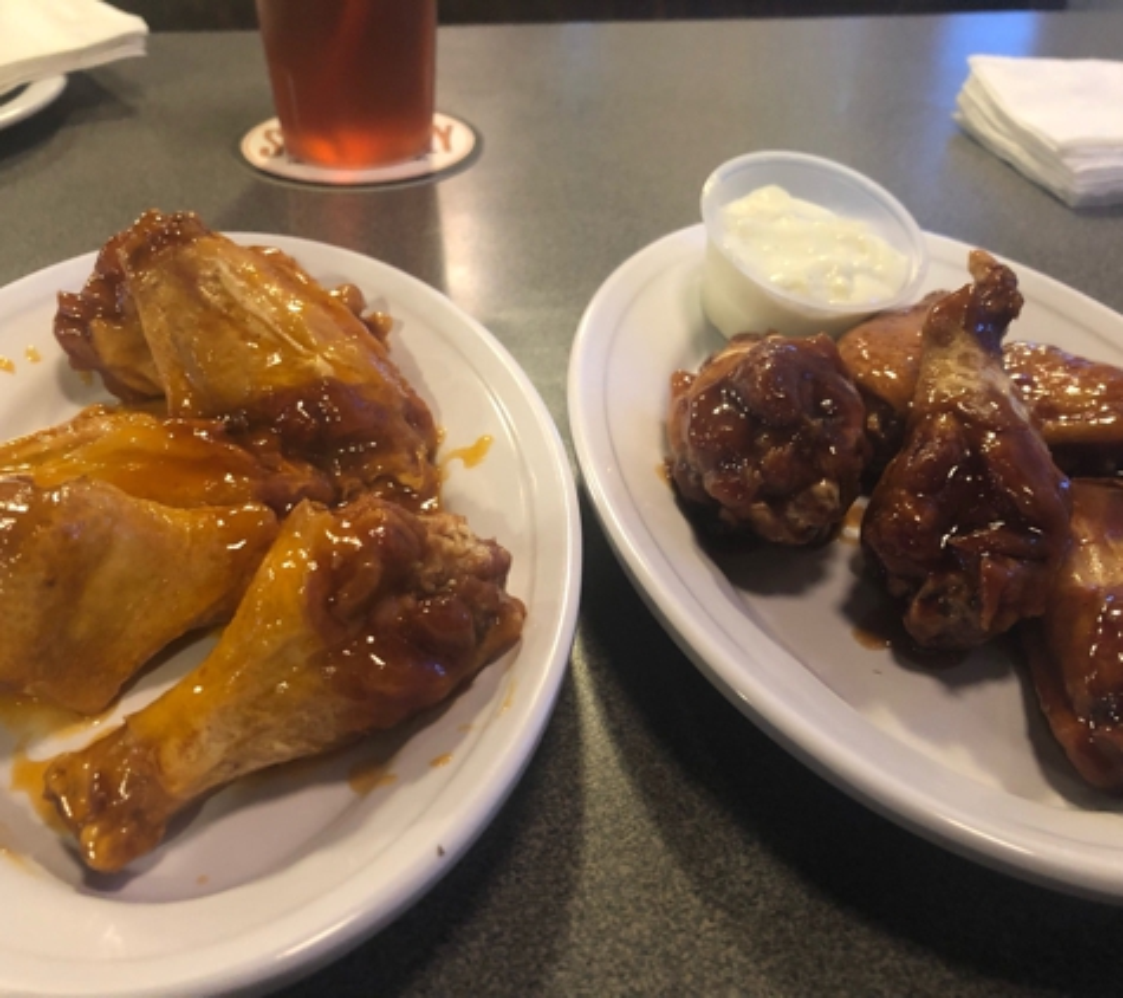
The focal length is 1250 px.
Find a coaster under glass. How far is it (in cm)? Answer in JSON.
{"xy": [308, 173], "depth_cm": 46.7}
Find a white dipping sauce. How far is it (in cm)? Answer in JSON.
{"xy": [812, 249], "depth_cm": 37.2}
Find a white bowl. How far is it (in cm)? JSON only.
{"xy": [823, 190], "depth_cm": 41.2}
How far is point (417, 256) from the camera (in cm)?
43.4
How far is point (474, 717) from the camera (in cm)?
25.8
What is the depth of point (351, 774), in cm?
25.8
